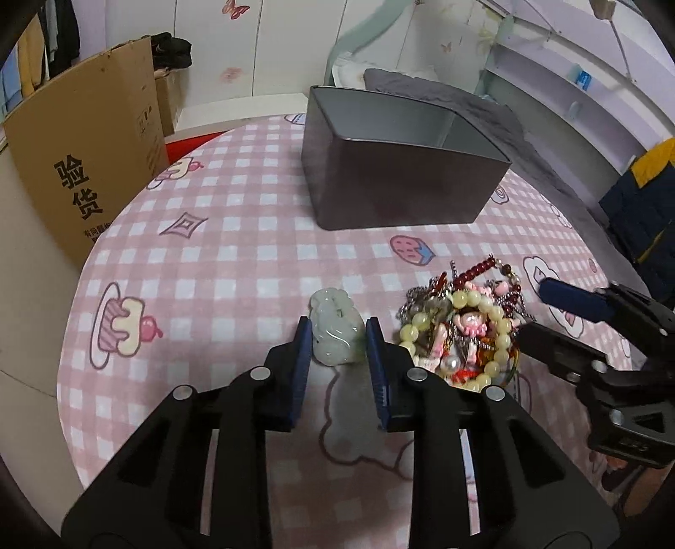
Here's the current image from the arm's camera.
<question>Between the point at (494,119) and the point at (449,190), which is further from where the shot was taken?</question>
<answer>The point at (494,119)</answer>
<question>Between the point at (166,377) and the point at (218,219), which is further from where the shot was taken?</question>
<answer>The point at (218,219)</answer>
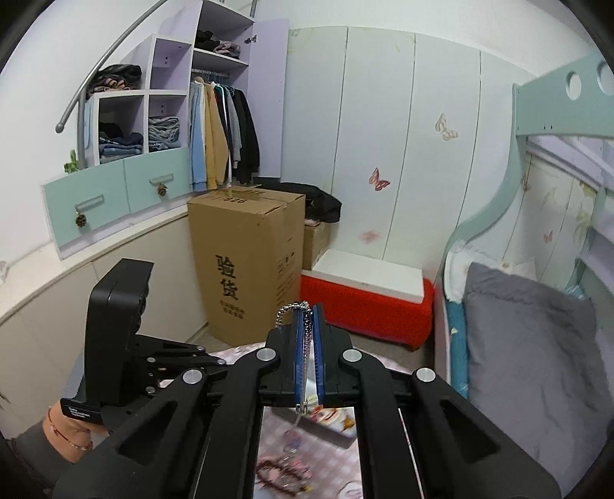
<question>Between the point at (321,98) and the point at (274,233), which is further from where the shot was taken?</question>
<answer>The point at (321,98)</answer>
<question>Between the point at (217,342) and the point at (380,95), which is further from where the shot was taken?</question>
<answer>The point at (217,342)</answer>
